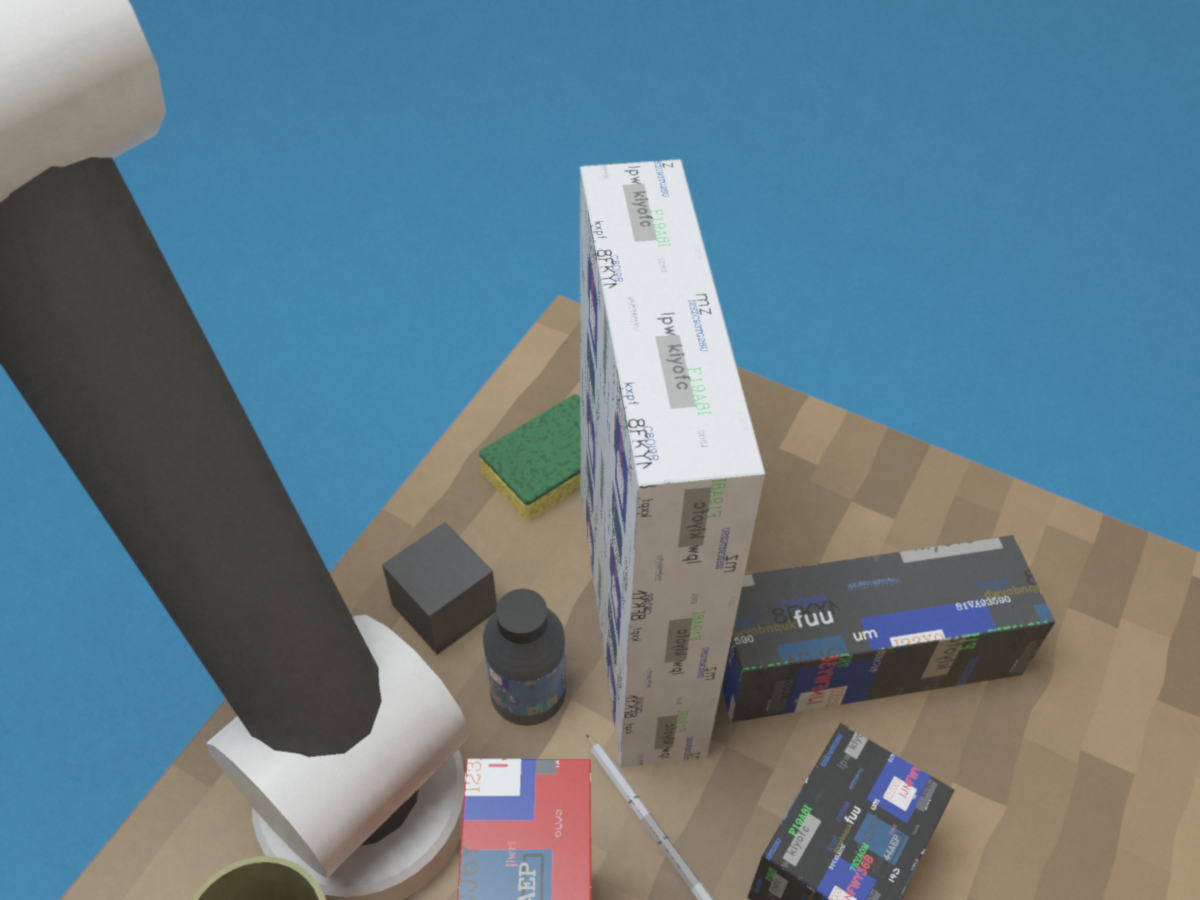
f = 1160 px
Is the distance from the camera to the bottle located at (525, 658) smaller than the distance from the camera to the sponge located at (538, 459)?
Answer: yes
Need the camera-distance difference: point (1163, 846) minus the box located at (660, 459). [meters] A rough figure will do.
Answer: 0.20
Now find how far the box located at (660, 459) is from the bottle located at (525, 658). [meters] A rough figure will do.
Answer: 0.23
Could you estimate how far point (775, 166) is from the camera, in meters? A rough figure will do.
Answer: 2.26
